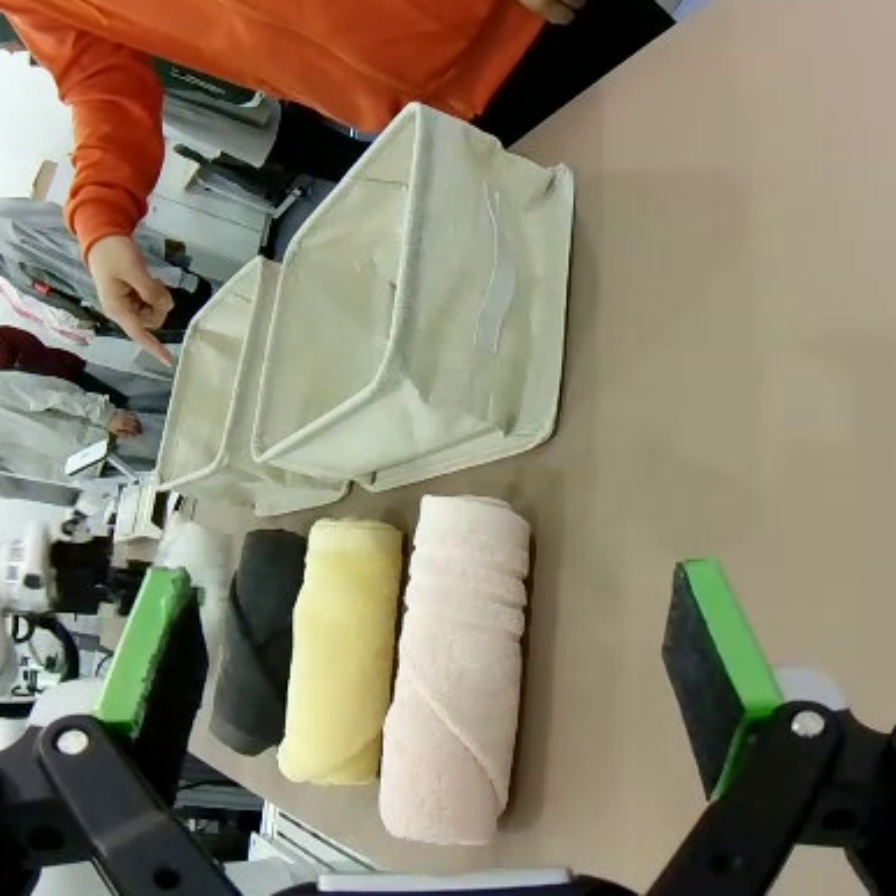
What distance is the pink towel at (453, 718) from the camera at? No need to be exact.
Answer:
46 cm.
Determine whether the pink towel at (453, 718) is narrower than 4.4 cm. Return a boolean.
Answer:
False
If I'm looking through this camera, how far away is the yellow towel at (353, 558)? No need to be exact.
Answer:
64 cm.
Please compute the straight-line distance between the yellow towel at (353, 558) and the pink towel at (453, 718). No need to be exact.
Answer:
20 cm.
